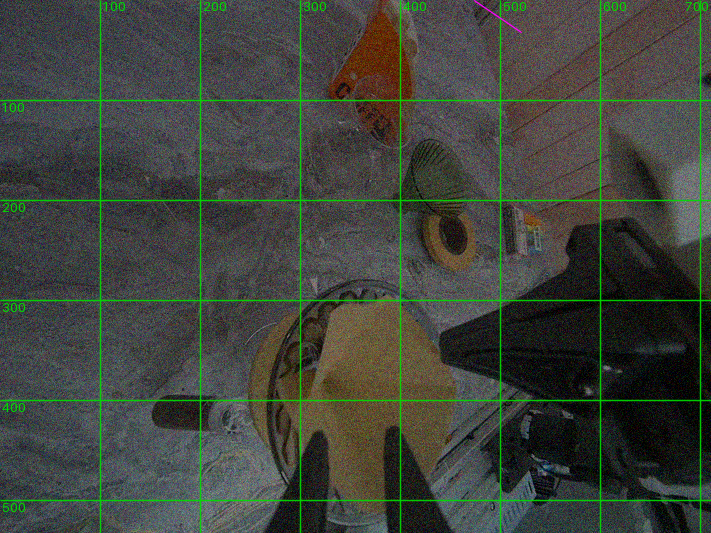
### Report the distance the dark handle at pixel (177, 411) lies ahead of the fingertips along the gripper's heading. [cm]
About 8.1 cm along the axis.

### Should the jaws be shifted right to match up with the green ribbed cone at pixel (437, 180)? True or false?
True

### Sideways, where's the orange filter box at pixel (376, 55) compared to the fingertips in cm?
Something like 2.8 cm right.

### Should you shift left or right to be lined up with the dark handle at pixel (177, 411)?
Left, that's it.

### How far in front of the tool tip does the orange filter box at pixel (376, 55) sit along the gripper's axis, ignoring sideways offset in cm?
35.3 cm ahead.

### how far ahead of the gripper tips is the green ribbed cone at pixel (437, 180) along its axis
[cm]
Approximately 34.9 cm.

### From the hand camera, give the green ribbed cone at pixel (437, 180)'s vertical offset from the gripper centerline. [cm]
Estimate: 1.3 cm up.

